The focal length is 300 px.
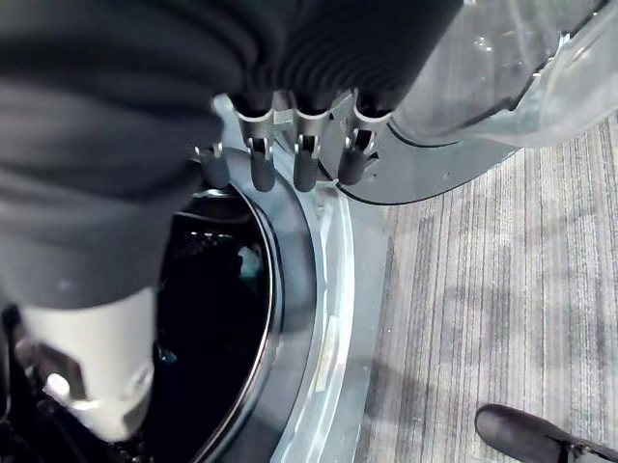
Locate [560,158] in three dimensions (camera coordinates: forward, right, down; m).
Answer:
(0.519, 0.442, -0.155)

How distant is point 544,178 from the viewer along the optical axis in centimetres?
52.0

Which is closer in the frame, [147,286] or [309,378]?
[147,286]

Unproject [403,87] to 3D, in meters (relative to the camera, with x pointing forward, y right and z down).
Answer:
(0.086, 0.028, -0.046)

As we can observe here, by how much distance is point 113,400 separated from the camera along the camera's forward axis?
0.090m

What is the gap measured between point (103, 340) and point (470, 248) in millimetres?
581

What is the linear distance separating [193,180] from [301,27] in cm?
4.1

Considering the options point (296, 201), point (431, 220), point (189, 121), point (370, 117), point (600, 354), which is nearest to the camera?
point (189, 121)

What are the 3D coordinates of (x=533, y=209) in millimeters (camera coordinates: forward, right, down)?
(513, 390, -66)

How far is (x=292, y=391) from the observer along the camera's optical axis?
27.8 centimetres

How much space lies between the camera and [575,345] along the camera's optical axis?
43.8cm

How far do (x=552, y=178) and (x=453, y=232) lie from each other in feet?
0.579

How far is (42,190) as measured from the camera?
0.055 m

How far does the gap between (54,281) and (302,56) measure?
7.3 centimetres

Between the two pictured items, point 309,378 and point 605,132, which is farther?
point 605,132

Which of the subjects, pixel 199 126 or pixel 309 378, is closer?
pixel 199 126

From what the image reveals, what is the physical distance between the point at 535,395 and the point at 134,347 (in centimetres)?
55.9

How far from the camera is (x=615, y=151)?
0.487 m

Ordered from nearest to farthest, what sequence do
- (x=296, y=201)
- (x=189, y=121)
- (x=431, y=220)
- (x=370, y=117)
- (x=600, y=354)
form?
(x=189, y=121), (x=370, y=117), (x=296, y=201), (x=600, y=354), (x=431, y=220)

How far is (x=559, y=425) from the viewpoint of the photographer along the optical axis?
0.419 metres

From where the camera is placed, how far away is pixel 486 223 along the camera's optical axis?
541 millimetres

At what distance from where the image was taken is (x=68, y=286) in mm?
66

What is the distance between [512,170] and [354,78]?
60.4 centimetres
